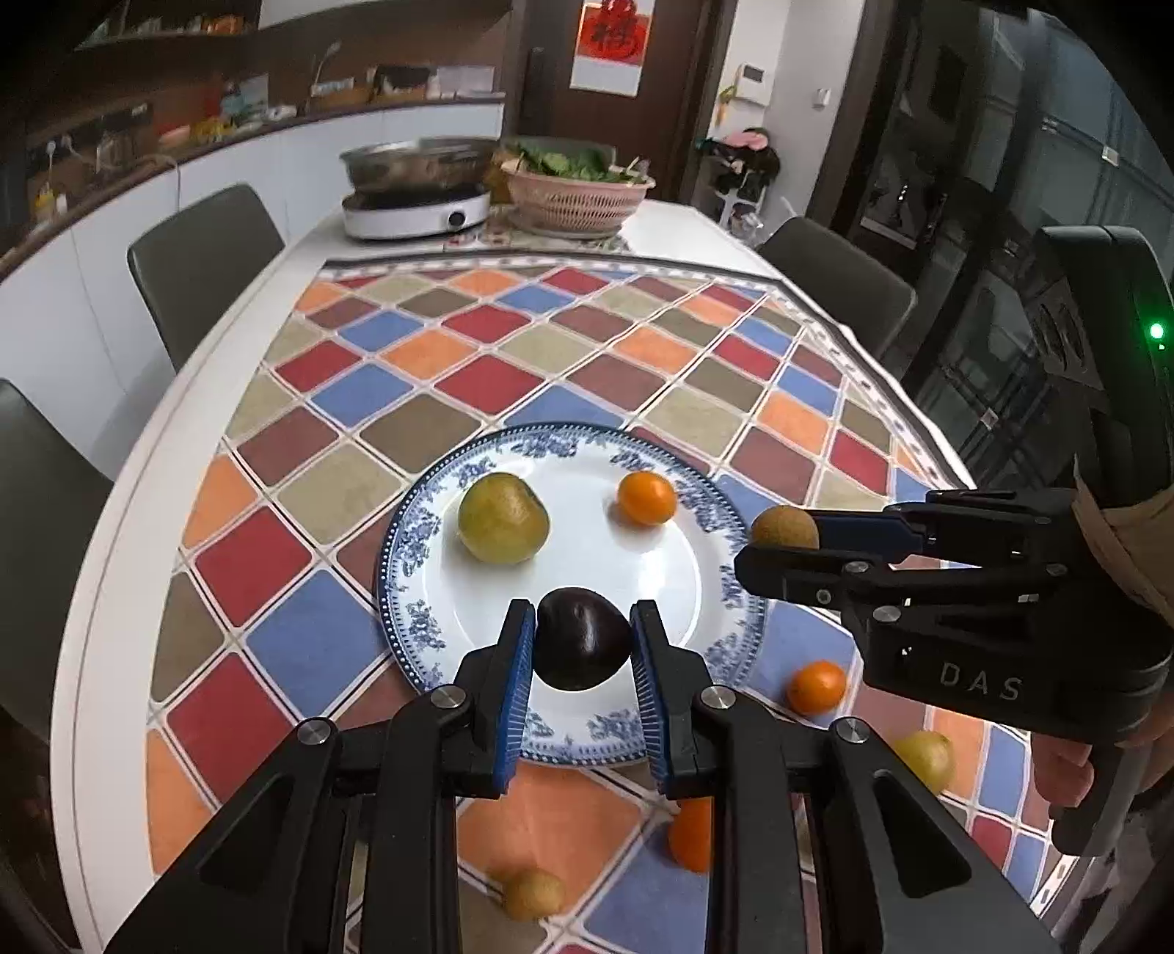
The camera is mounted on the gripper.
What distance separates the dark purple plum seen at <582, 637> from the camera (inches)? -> It's roughly 4.1in from the lens.
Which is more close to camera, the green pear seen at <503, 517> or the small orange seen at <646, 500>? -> That would be the green pear.
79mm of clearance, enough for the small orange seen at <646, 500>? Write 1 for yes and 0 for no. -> 1
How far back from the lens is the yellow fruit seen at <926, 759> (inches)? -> Roughly 6.0in from the viewpoint.
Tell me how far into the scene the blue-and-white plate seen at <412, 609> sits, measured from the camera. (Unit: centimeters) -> 21.3cm.
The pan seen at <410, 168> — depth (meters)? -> Roughly 0.477m.
